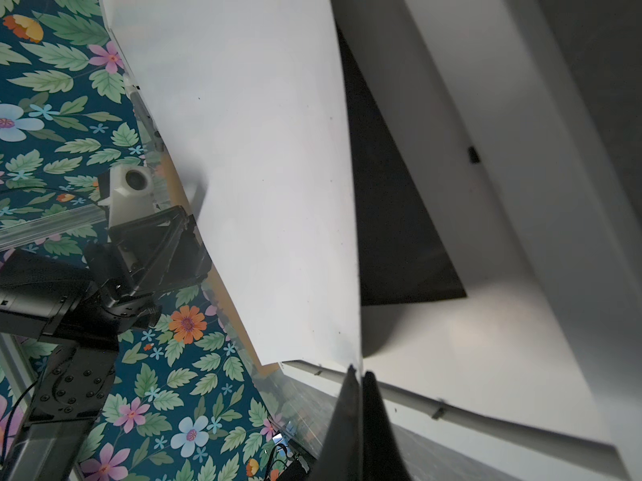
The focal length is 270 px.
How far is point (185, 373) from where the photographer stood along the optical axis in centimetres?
83.5

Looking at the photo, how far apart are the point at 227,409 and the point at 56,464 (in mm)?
601

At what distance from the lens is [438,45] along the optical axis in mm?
60

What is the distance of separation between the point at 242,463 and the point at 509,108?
1016 mm

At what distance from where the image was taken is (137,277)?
0.264m

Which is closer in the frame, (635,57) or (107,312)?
(635,57)

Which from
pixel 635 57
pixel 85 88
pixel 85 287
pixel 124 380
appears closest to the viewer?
pixel 635 57

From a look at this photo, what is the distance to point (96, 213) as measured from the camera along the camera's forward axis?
0.857m

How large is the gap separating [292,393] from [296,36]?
483 millimetres

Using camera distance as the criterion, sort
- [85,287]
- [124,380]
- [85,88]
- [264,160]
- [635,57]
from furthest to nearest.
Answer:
[124,380]
[85,88]
[85,287]
[264,160]
[635,57]

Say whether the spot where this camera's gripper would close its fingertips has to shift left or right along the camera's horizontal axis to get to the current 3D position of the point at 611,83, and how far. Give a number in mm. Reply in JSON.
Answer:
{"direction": "right", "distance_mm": 57}

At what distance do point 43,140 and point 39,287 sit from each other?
1.570 ft

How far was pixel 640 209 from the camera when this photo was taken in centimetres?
5.8

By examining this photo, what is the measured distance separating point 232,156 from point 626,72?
0.168 m

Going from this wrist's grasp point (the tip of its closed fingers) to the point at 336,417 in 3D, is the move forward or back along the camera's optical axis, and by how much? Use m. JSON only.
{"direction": "back", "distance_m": 0.023}

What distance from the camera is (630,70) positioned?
0.051 meters

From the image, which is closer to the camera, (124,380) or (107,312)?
(107,312)

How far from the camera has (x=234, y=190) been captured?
192mm

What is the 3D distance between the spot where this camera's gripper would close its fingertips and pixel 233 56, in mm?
138

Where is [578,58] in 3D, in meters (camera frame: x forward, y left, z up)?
(0.056, -0.063, 0.042)

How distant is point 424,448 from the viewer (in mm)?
195

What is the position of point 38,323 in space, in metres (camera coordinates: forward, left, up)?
(0.283, 0.250, -0.069)

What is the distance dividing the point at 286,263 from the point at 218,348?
0.826m

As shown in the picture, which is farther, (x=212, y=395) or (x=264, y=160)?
(x=212, y=395)

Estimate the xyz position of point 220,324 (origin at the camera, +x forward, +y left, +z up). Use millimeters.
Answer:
(901, 306, -247)

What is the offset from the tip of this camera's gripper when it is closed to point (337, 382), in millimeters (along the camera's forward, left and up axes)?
(97, -1, -46)

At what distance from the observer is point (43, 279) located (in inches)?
11.01
